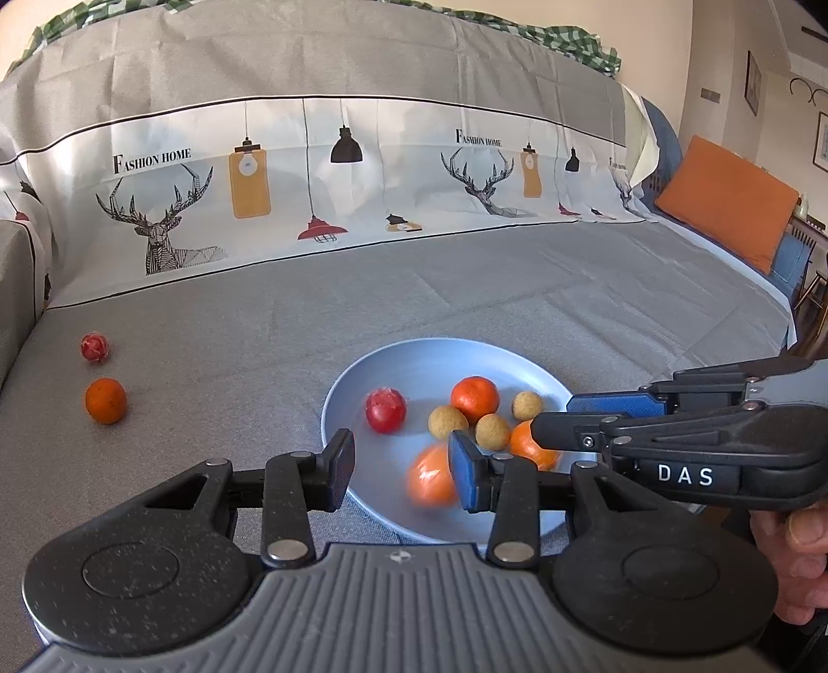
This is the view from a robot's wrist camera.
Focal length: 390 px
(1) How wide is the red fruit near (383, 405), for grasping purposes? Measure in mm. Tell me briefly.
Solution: Measured across, the red fruit near (383, 405) comes to 29 millimeters.
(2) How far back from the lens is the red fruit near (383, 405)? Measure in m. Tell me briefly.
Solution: From the viewpoint of this photo, the red fruit near (383, 405) is 0.273 meters away.
